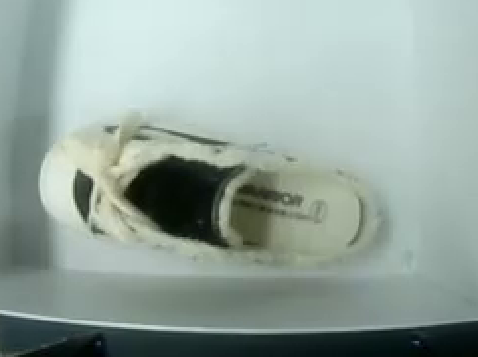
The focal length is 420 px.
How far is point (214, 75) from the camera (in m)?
0.34
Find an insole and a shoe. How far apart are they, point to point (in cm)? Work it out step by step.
Insole: pixel (289, 212), depth ≈ 31.7 cm
Shoe: pixel (131, 182), depth ≈ 27.9 cm
Gap in the image plane ≈ 11.3 cm
Depth gap = 31.7 - 27.9 = 3.8 cm
Straight-line distance = √(gap in the image plane² + depth gap²) = √(11.3² + 3.8²) = 11.9 cm
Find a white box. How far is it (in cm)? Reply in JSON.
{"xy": [293, 4], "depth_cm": 34.3}
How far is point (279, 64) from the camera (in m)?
0.34
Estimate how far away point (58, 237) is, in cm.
34.5
